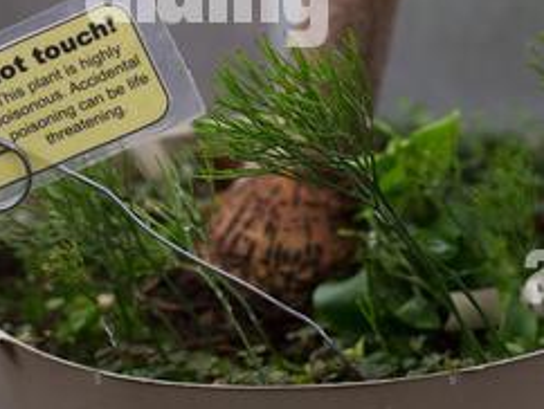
In this image, which is closer: the brown textured ball near 282,234 or the plant label stake near 55,111?
[a] the plant label stake
[b] the brown textured ball
a
I'd like to know the distance between the plant label stake near 55,111 and the brown textured ball near 282,234.
[a] 726 millimetres
[b] 157 millimetres
[c] 262 millimetres
[d] 436 millimetres
b
Jaw opening for the brown textured ball near 282,234?
[a] 113 millimetres
[b] 32 millimetres
[c] 61 millimetres
[d] 212 millimetres
c
